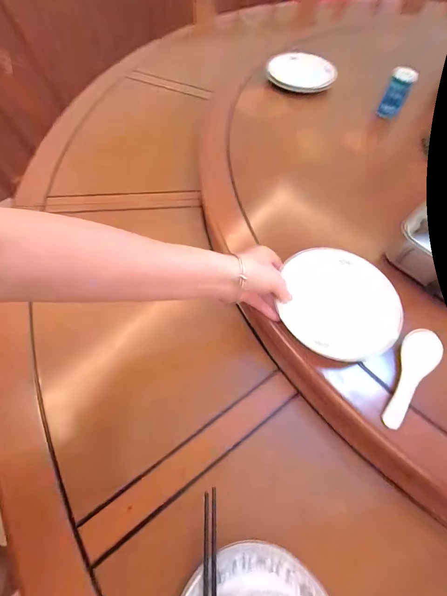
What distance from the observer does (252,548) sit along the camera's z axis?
0.316m

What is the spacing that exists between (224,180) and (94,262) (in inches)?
20.29

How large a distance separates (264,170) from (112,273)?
529 millimetres

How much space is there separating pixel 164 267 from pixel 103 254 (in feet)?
0.201

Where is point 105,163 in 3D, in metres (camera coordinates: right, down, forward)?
(-0.372, -0.425, 0.883)

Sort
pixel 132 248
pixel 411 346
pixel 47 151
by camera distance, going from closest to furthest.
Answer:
1. pixel 132 248
2. pixel 411 346
3. pixel 47 151

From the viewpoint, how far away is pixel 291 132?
625 mm

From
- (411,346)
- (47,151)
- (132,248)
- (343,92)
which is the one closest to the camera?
(132,248)

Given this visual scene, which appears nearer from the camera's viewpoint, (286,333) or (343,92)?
(286,333)

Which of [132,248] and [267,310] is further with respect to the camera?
[267,310]

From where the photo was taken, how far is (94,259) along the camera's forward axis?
10.61 inches

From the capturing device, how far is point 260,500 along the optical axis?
44.3cm

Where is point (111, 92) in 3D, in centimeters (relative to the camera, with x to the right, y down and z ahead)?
(-31.1, -57.2, 77.8)

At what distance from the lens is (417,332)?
0.370m

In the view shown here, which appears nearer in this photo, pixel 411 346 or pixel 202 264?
pixel 202 264

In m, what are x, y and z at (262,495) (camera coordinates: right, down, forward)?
(0.062, 0.313, 0.443)

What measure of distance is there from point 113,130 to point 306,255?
2.523 feet

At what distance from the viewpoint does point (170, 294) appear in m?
0.319

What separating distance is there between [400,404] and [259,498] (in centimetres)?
26.5

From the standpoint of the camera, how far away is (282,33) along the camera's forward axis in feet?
3.599

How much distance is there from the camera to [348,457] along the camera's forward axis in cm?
40.0

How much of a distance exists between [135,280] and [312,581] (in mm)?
373

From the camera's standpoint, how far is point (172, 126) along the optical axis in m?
0.864
